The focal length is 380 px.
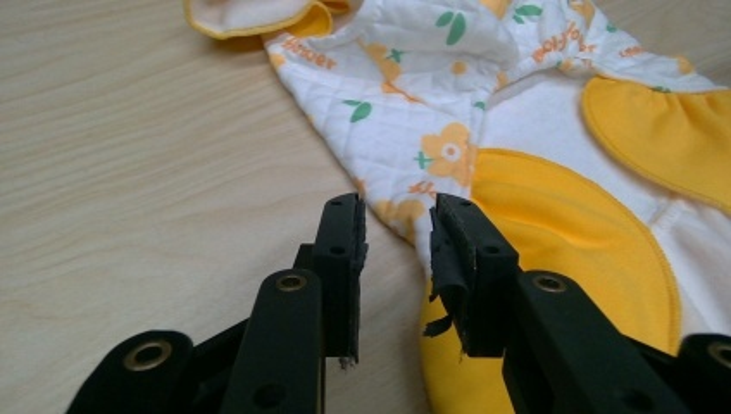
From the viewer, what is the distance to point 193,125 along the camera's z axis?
0.17 m

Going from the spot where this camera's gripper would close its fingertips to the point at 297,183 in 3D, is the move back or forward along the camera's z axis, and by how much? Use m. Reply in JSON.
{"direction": "forward", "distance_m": 0.039}

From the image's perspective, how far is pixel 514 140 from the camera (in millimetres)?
171

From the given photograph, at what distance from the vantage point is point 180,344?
61 millimetres

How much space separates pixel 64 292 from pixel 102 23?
152 mm

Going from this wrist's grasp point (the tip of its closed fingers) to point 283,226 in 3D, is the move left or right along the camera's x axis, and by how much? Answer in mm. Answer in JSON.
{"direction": "left", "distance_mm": 41}

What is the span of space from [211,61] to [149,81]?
31mm

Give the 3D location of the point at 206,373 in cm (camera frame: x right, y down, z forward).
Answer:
(-2.8, 2.9, 6.4)

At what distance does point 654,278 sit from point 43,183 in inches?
9.02

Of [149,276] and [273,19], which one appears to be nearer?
[149,276]

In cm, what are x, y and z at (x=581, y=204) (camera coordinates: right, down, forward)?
(8.4, -0.1, 14.5)

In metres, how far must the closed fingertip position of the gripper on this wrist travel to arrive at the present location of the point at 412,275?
0.03

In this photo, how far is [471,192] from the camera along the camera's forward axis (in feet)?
0.48

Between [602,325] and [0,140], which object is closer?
[602,325]

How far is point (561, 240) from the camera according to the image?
13.3 centimetres

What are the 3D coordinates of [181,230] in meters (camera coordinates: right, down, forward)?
(-0.068, 0.009, 0.139)

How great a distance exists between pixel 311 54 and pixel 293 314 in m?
0.15

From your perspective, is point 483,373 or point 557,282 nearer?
point 557,282

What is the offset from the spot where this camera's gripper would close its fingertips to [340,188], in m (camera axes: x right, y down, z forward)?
(-0.020, -0.015, 0.040)

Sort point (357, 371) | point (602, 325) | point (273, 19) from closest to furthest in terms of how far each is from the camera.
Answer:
1. point (602, 325)
2. point (357, 371)
3. point (273, 19)

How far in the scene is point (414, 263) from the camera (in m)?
0.14

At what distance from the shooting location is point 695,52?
22.2 cm

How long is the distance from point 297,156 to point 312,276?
0.10m

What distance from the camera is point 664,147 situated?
0.554 ft

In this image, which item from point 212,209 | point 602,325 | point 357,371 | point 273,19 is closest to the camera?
point 602,325

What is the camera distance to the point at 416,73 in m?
0.18

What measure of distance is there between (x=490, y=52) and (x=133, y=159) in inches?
6.52
